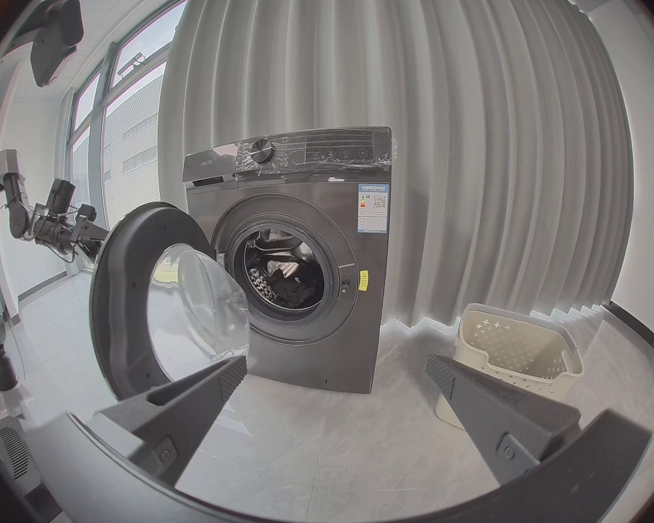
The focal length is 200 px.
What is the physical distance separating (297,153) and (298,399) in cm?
78.4

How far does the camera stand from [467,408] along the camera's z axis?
0.060 meters

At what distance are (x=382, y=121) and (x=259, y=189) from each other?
23.70 inches

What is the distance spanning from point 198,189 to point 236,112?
585 millimetres

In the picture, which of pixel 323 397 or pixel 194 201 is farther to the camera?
pixel 323 397

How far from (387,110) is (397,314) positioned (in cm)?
99.4

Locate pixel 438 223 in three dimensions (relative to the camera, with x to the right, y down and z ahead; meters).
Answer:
(0.518, -0.179, 0.824)

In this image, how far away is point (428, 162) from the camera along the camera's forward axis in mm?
712

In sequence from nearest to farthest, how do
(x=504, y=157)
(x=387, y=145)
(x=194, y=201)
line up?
(x=387, y=145) < (x=194, y=201) < (x=504, y=157)

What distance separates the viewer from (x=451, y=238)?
841 mm

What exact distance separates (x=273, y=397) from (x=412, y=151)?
1159mm

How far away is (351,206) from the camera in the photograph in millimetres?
426

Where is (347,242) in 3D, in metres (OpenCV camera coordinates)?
(0.047, -0.046, 0.457)

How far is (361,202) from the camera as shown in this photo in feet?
1.374

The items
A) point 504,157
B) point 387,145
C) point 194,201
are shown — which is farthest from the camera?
point 504,157

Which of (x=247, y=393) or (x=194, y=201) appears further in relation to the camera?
(x=247, y=393)

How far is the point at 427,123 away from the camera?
64.9cm

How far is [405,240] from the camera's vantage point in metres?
0.893

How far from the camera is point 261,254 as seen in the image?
0.844 meters

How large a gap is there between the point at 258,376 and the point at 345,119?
1.154 metres

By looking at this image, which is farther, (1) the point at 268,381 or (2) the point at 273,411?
(1) the point at 268,381

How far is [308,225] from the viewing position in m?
0.472

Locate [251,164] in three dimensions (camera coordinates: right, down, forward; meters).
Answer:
(-0.184, -0.233, 0.431)
